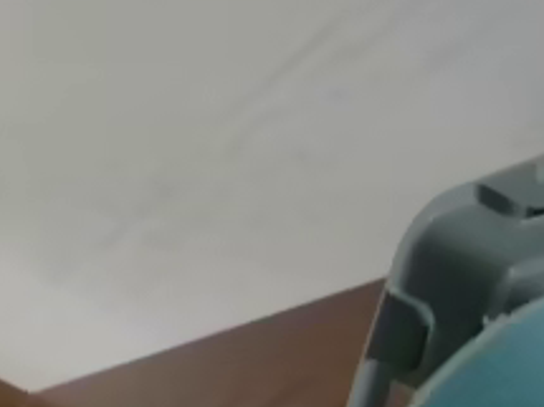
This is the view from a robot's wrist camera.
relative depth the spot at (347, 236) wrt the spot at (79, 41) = 3 in
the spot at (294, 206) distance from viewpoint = 19 in
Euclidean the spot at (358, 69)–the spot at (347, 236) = 6 in
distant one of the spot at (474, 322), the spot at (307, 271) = The spot at (307, 271)
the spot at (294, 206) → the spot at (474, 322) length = 7 in
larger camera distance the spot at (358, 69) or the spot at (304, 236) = The spot at (304, 236)
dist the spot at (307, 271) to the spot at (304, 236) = 2 in
